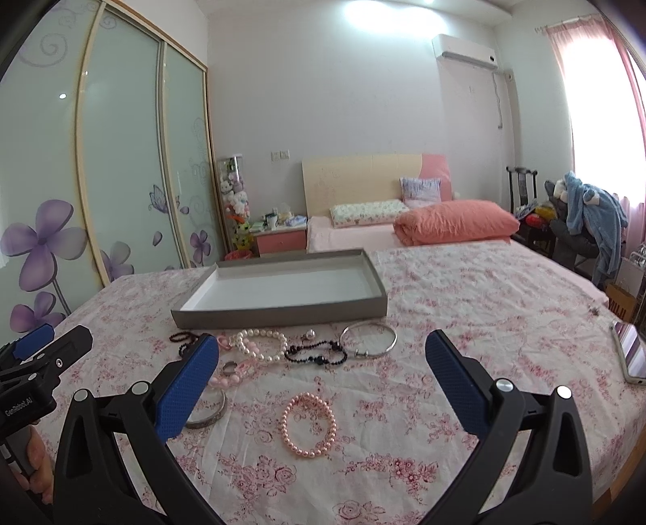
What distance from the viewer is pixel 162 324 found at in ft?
1.15

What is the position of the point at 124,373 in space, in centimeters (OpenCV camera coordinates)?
(-27.0, 15.2, 23.4)

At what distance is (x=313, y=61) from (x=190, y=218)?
1.87 meters

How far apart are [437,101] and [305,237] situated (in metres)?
1.99

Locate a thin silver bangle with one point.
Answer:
(368, 341)

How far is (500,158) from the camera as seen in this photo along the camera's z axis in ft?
7.20

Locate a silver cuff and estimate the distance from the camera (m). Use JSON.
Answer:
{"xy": [208, 416], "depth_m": 0.193}

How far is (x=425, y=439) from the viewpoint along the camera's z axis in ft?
0.50

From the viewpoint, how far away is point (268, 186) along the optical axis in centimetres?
228.5

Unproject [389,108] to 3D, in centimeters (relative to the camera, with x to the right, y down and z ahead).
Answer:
(64.5, -149.9, 203.6)

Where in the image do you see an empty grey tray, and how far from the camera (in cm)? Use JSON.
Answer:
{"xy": [279, 315], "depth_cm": 32.3}

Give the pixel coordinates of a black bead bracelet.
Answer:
(317,355)

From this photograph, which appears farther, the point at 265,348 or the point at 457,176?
the point at 457,176

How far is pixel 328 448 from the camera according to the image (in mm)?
161

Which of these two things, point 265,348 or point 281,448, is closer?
point 281,448

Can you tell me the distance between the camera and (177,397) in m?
0.07

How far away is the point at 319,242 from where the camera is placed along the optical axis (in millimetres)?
1664

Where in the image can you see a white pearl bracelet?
(263, 347)

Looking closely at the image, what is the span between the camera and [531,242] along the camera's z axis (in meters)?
1.67

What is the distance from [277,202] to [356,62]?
165.5cm

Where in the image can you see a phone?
[630,355]

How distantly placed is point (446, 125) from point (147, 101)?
2668 mm
